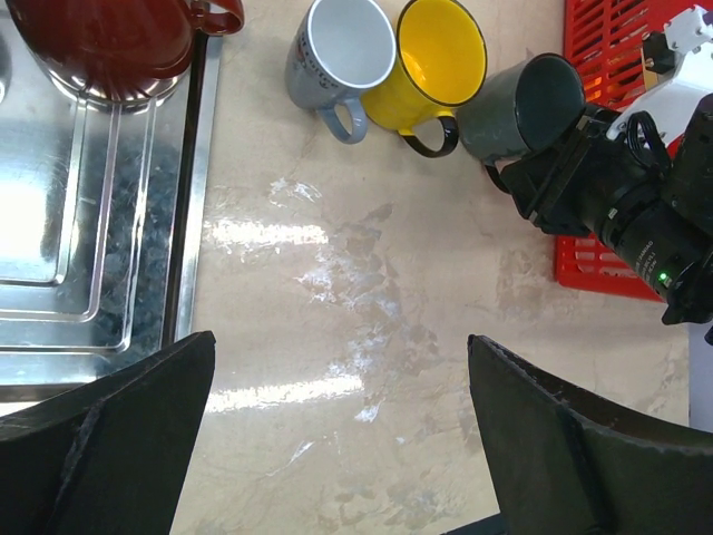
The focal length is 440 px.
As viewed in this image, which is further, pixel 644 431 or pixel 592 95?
pixel 592 95

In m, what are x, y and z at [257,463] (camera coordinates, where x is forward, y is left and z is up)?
(0.360, 0.088, -0.160)

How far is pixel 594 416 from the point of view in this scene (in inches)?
3.12

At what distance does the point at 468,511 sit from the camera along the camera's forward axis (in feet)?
1.519

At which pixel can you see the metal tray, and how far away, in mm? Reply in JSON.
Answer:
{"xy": [67, 280], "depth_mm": 298}

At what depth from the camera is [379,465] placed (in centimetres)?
41.3

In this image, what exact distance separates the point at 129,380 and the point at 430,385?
0.373 meters

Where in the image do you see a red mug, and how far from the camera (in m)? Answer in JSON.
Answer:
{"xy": [105, 39], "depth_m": 0.256}

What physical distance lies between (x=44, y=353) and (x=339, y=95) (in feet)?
0.895

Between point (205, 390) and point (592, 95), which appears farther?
point (592, 95)

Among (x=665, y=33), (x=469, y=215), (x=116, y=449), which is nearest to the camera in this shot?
(x=116, y=449)

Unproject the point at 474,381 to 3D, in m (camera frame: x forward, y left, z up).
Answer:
(0.139, -0.035, -0.036)

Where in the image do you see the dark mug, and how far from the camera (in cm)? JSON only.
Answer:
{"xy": [518, 105], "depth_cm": 37.4}

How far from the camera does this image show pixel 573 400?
0.288 feet

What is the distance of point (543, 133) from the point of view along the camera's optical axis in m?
0.394

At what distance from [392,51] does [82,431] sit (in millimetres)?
313

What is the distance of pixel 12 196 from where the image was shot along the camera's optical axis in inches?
11.21

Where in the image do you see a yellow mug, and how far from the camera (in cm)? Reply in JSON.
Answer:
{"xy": [440, 57], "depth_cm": 38.8}

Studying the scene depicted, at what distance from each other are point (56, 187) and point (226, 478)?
25.2cm

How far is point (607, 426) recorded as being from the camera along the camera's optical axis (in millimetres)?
73

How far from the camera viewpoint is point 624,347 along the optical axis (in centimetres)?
58.5

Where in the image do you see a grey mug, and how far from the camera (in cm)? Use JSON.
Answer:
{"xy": [345, 51], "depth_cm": 31.3}
